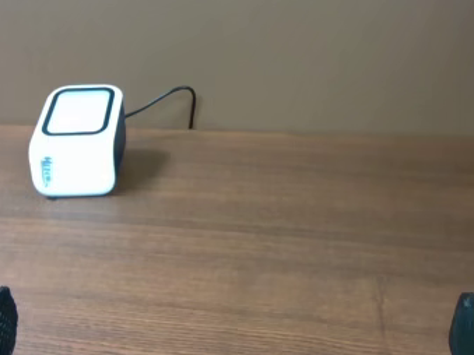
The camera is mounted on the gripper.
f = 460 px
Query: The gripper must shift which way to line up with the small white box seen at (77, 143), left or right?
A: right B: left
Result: B
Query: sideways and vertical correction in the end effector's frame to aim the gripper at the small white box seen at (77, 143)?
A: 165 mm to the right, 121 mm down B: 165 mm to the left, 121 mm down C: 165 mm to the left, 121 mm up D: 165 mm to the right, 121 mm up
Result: B
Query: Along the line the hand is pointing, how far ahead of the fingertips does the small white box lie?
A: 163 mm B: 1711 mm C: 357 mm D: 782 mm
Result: C
